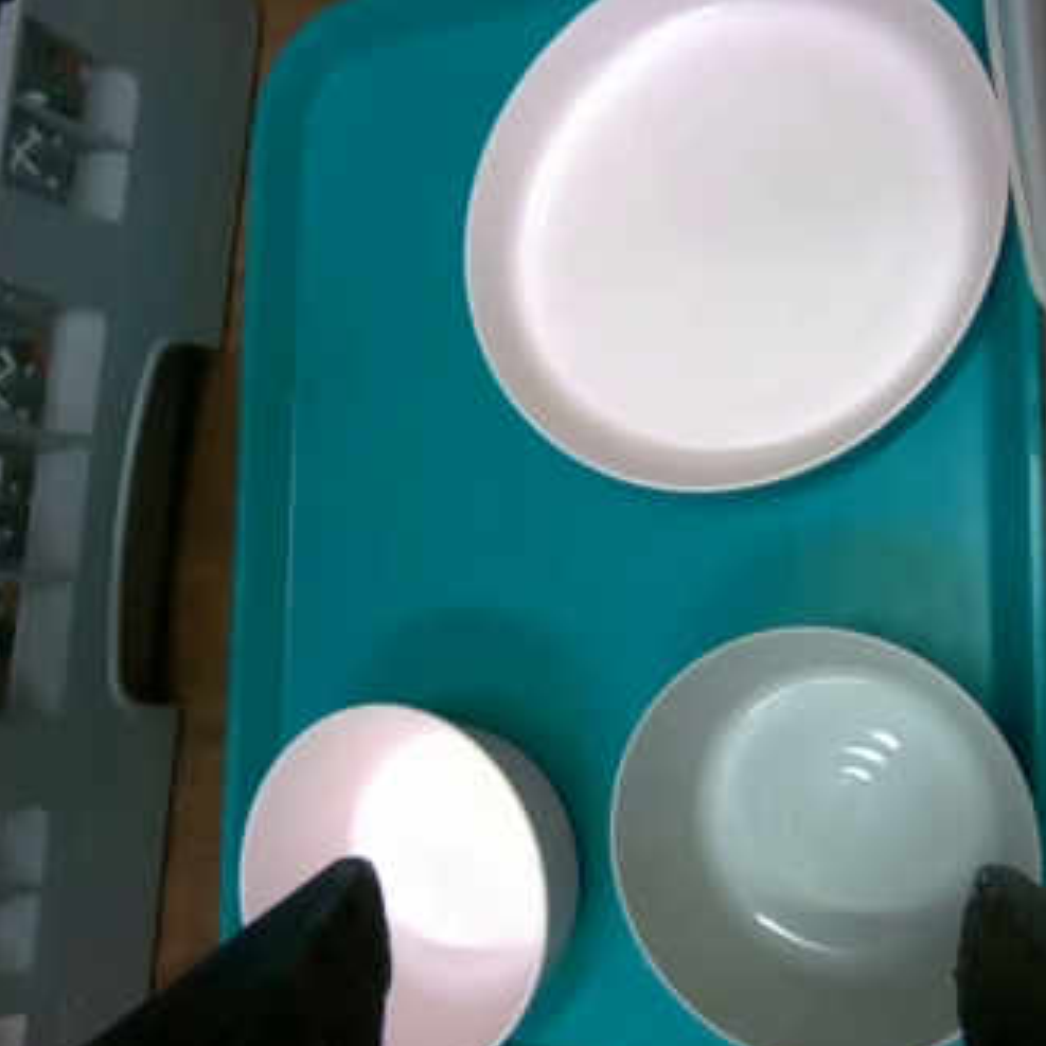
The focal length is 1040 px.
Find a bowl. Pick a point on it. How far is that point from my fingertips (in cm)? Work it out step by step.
Where the fingertips would meet: at (665, 918), depth: about 9.5 cm
Bowl: at (821, 796), depth: about 32.2 cm
Ahead = object depth - fingertip depth = 32.2 - 9.5 = 22.7 cm
Right of the fingertips: about 4.8 cm
Down from the fingertips: about 4.5 cm
Total distance = sqrt(ahead^2 + right^2 + down^2) = sqrt(22.7^2 + 4.8^2 + 4.5^2) = 23.6 cm
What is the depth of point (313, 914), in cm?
8.0
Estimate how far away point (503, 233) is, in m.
0.374
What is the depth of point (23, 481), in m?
0.379
